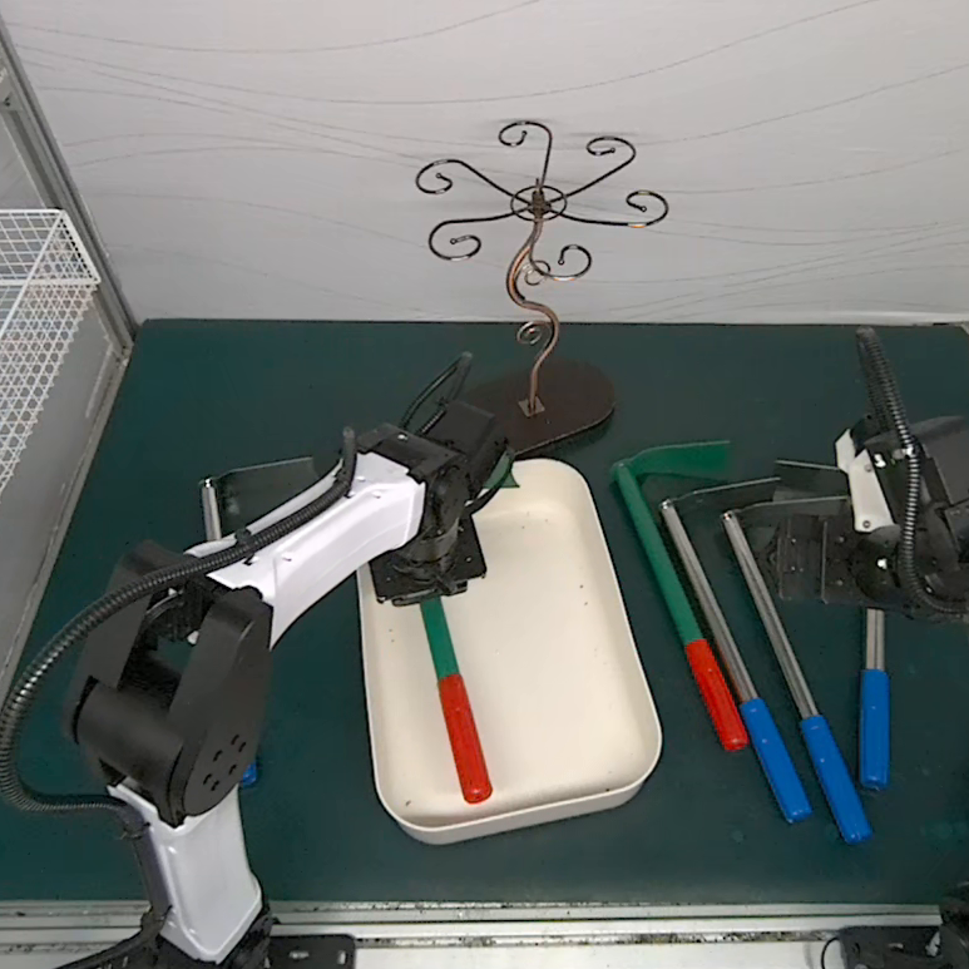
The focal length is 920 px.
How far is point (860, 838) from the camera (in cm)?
81.6
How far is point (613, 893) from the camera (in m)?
0.802
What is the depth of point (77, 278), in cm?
79.4
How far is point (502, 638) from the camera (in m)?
0.957
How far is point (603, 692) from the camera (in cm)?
91.4
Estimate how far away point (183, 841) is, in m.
0.534
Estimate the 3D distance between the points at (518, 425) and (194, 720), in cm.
68.7
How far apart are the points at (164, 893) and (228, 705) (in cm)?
20.9
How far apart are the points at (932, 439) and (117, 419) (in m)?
0.973
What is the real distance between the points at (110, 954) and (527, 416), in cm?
68.1
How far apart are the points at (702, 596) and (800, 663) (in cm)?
11.6
